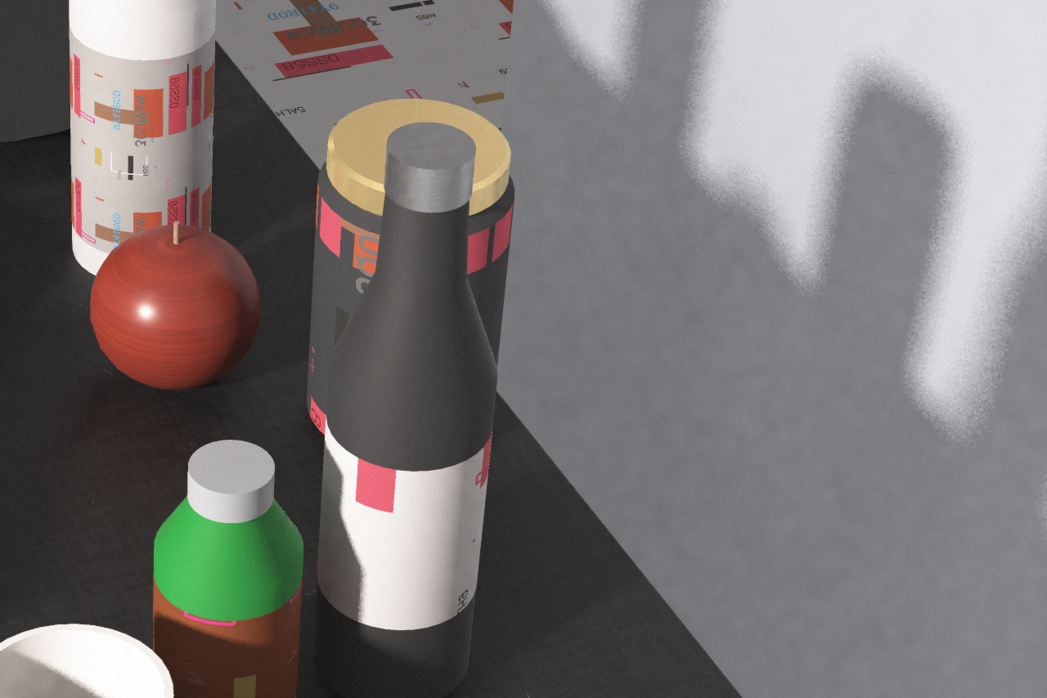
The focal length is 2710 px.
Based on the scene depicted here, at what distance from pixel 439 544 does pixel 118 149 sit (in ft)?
0.98

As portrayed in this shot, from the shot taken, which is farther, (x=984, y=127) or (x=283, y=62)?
(x=283, y=62)

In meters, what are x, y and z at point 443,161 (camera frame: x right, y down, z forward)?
(-0.026, -0.062, 0.899)

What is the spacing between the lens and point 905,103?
140.8 cm

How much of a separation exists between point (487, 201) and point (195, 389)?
0.575 ft

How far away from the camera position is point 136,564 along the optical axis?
1.07 metres

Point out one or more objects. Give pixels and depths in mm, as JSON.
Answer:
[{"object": "bottle", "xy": [229, 580], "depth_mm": 938}]

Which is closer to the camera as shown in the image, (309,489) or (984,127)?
(309,489)

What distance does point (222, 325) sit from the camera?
1.13 metres

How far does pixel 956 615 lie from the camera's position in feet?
4.82

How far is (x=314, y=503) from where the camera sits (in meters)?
1.11

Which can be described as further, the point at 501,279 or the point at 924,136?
the point at 924,136

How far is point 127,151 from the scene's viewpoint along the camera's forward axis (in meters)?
1.18

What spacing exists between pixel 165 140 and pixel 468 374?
29.5cm

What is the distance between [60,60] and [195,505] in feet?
1.61

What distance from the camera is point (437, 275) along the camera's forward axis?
0.92m

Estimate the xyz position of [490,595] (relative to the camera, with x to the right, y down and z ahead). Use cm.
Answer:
(-1.3, 9.8, 107.4)

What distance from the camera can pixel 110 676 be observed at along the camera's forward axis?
3.052ft
